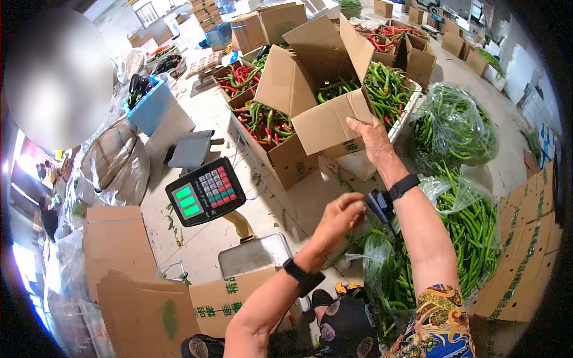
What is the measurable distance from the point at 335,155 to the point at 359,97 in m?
0.244

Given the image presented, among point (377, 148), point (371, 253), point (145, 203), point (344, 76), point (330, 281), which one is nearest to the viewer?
point (377, 148)

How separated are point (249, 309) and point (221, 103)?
136.3 centimetres

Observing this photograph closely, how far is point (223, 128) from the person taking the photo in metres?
1.087

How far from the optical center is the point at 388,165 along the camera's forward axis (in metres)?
0.300

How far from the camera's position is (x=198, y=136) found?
89.3 centimetres

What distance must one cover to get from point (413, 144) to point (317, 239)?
707 millimetres

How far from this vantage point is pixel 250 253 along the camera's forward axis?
25.98 inches

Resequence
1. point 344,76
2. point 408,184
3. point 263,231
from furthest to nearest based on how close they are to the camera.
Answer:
point 263,231
point 344,76
point 408,184

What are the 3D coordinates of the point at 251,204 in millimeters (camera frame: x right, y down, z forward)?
(-169, 109, 859)

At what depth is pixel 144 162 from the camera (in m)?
0.997

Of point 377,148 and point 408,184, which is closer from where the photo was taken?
point 408,184

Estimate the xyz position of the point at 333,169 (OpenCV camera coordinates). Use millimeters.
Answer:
(212, -55, 813)

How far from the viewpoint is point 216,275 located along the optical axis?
73.4 cm

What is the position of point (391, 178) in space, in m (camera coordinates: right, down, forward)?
(0.189, -0.006, 0.295)

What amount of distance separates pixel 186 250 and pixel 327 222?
826 millimetres

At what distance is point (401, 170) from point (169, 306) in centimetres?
96.2

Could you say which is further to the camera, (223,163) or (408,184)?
(223,163)

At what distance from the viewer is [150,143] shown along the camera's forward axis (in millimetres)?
1008

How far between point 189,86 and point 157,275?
65.52 inches

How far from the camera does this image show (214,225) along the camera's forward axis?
0.828 metres

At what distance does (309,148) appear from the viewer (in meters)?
0.428

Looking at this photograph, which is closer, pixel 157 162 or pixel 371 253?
pixel 371 253
